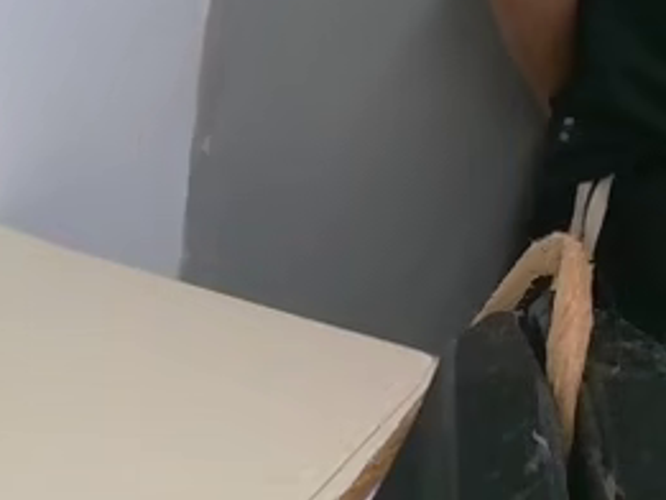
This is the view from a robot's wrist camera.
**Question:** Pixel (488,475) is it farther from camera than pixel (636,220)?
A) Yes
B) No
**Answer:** B) No

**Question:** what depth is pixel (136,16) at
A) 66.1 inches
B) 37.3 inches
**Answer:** B) 37.3 inches

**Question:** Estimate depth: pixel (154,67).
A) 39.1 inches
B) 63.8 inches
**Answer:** A) 39.1 inches

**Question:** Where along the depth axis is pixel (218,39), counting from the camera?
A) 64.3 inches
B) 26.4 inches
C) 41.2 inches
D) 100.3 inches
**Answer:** C) 41.2 inches

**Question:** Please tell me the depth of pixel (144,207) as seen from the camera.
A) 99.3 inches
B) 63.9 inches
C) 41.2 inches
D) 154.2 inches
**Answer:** C) 41.2 inches

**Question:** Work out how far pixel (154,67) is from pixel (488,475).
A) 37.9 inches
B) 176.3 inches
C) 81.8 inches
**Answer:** A) 37.9 inches

